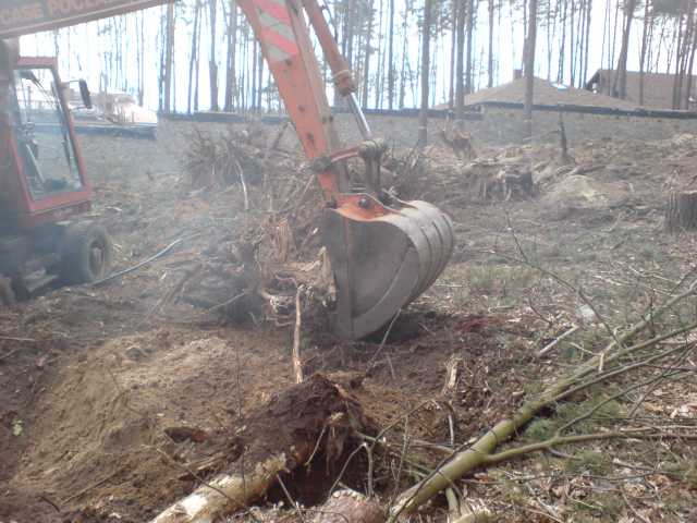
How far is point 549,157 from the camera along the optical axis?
14000 millimetres

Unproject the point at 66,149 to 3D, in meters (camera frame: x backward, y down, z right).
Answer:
(-7.80, -1.30, -3.27)

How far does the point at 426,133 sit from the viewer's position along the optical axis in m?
18.1

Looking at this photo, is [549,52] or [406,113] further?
[549,52]

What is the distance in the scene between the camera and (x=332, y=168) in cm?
506

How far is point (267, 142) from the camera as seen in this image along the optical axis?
42.1 ft

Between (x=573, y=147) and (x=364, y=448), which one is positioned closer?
(x=364, y=448)

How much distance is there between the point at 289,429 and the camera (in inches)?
121

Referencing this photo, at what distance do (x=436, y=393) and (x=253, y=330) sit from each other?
2145 millimetres

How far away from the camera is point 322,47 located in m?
5.29

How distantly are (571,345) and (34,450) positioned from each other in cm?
341

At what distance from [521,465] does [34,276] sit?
19.1 feet

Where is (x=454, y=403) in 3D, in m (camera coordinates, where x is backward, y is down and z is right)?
(-3.80, 0.80, 0.60)

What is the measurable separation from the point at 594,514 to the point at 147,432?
2374 millimetres

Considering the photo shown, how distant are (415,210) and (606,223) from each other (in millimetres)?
4915

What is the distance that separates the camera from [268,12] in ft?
16.9

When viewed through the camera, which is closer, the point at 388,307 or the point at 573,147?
the point at 388,307

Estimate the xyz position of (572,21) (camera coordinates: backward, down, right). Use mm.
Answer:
(-35906, -12833, 11960)

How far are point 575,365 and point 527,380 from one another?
0.30 meters

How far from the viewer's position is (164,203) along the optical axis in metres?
12.2

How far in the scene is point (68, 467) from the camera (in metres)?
3.76

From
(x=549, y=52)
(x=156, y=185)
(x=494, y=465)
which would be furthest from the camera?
(x=549, y=52)

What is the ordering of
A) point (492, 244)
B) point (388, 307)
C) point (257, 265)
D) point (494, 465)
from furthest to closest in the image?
point (492, 244) > point (257, 265) > point (388, 307) > point (494, 465)
